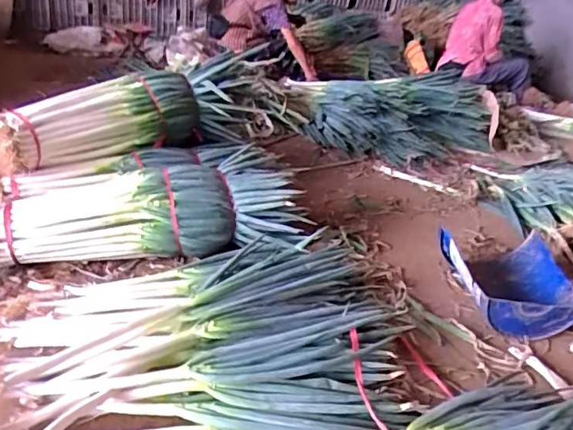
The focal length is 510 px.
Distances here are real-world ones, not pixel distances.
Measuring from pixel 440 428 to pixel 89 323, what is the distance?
84.0cm

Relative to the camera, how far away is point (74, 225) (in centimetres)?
151.2

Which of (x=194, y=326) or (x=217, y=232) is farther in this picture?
(x=217, y=232)

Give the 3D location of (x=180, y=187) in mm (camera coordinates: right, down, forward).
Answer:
(-322, -84, 1553)

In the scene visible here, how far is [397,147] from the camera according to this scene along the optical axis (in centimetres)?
266.1

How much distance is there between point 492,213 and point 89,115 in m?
1.750

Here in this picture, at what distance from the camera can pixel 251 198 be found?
156.8 centimetres

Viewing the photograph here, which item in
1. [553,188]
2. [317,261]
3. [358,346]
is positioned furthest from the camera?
[553,188]

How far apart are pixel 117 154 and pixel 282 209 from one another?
27.04 inches

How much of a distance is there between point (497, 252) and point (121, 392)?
4.717 ft

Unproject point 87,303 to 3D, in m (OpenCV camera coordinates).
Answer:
(-0.496, 0.221, 1.281)

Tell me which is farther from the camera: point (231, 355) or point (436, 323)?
point (436, 323)

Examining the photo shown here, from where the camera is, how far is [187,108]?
6.423 ft

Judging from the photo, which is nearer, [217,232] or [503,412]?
[503,412]

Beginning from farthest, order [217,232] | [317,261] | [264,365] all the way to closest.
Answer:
[217,232] > [317,261] > [264,365]

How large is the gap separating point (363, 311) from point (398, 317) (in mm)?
129

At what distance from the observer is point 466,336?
138.0 centimetres

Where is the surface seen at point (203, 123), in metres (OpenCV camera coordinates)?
(-0.324, -0.357, 2.001)

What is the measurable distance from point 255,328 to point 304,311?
0.468 feet

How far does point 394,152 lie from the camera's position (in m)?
2.635

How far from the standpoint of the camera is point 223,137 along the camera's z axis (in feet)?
6.574

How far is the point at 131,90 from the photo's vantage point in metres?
1.841

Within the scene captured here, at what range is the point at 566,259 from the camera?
192.6 centimetres
